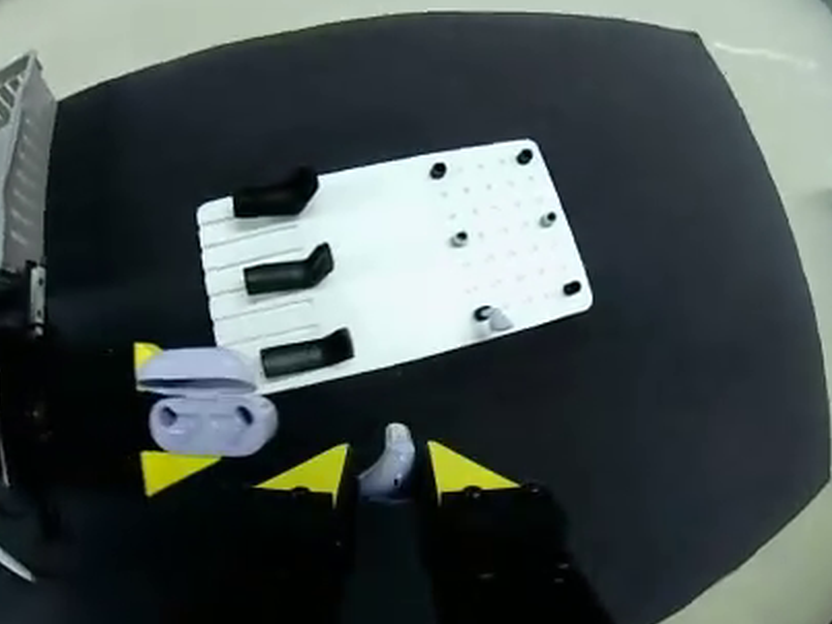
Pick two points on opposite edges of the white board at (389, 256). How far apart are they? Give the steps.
Physical size ≈ 16.0 cm
Opposite edges: (368, 165), (413, 360)
Size in the image = √((413 − 368)² + (360 − 165)²) = 200 px
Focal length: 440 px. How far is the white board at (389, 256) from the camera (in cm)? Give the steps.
Depth = focal length × physical size ÷ size in the image = 440 × 16.0 ÷ 200 = 35.2 cm
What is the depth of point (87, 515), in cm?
26.1
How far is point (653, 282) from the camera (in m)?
0.354
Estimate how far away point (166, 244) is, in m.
0.320
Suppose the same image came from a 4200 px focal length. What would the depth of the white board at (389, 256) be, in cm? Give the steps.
Depth = focal length × physical size ÷ size in the image = 4200 × 16.0 ÷ 200 = 336.0 cm
